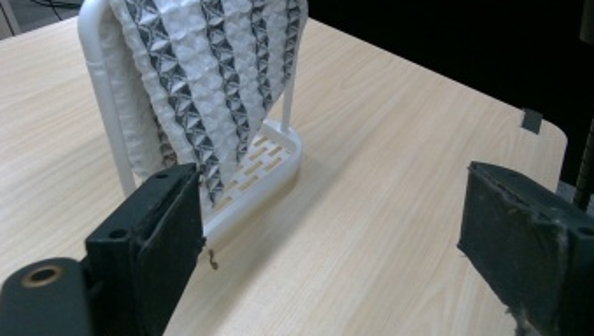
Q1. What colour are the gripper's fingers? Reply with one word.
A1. Black

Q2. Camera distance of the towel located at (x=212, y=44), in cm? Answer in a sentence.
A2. The towel located at (x=212, y=44) sits about 18.4 cm away.

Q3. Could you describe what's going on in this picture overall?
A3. A gripper with two dark fingers is held open above a light wood-grain table. Beyond it, a patterned white and dark grey cloth hangs over a white plastic stand with a slotted base. The area past the table's right edge is very dark.

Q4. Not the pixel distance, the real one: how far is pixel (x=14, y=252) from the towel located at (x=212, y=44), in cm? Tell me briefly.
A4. Somewhere around 21.1 cm.

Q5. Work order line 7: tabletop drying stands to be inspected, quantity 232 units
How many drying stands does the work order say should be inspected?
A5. 232 units

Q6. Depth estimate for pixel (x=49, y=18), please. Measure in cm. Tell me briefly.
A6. Roughly 160.0 cm from the viewpoint.

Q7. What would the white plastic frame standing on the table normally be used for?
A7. It is normally used for hanging cloths or towels so they can dry.

